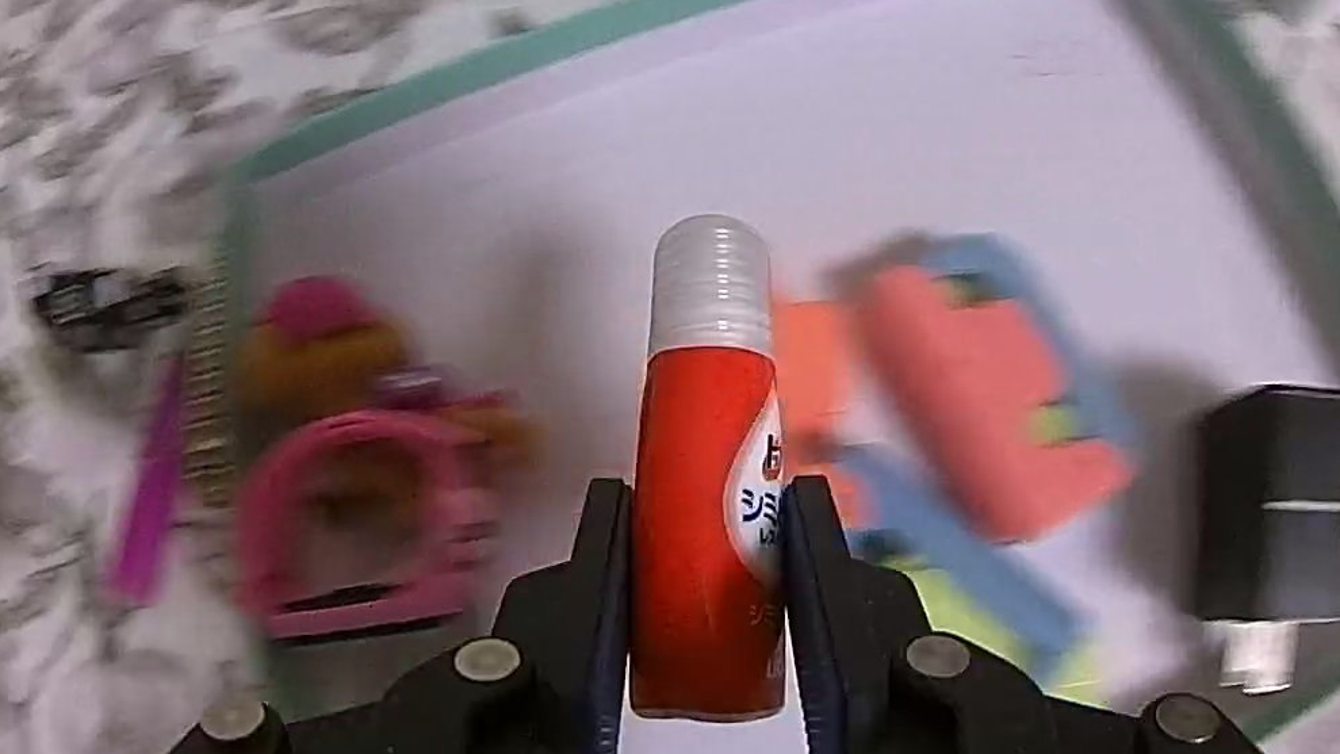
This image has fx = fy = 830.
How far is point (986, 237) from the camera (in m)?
0.191
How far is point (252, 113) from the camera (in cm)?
27.0
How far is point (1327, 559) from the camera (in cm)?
13.1
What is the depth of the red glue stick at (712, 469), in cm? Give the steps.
True size ≈ 2.0 cm
Endpoints: (635, 469), (785, 470)
Apparent size = √((785 − 635)² + (470 − 469)²) = 150 px
Depth = focal length × true size ÷ apparent size = 830 × 2.0 ÷ 150 = 11.1 cm
